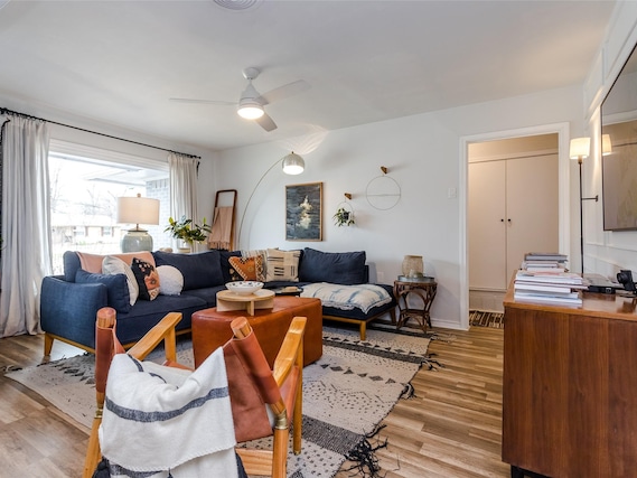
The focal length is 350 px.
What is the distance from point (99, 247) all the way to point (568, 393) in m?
5.25

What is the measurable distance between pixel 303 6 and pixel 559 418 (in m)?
2.43

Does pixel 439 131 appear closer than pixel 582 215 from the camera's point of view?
No

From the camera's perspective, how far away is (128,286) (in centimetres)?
277

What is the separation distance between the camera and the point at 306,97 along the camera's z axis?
3518 mm

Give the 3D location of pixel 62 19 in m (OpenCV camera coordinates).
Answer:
(-1.66, -1.42, 2.17)

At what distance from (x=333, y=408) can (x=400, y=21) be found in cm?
248

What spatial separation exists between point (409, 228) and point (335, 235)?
1.00 metres

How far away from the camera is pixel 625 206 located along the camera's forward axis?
1805 mm

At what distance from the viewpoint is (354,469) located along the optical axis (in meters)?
1.54

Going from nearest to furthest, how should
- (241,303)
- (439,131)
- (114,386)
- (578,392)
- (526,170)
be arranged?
1. (114,386)
2. (578,392)
3. (241,303)
4. (439,131)
5. (526,170)

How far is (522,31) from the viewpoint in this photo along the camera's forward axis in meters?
2.45

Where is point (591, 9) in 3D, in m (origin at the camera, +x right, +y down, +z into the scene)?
(1.68, -1.42, 2.22)

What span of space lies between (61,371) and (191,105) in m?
2.72

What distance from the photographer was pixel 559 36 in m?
2.51

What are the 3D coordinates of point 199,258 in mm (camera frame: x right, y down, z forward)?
(-1396, 224, 4008)

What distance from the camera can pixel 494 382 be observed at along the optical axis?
2.48 metres

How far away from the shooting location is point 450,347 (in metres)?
3.23

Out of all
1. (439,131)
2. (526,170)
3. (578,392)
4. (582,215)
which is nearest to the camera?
(578,392)

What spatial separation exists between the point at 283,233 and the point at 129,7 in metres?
3.39

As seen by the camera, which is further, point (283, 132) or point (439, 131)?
point (283, 132)

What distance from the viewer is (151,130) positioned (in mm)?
4532

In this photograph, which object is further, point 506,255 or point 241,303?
point 506,255
